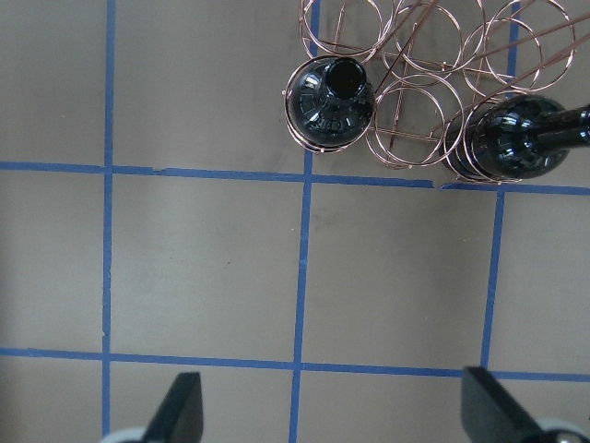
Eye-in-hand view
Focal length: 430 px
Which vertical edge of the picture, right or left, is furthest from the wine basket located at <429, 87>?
left
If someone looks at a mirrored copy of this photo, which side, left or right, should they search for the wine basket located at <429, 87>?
left
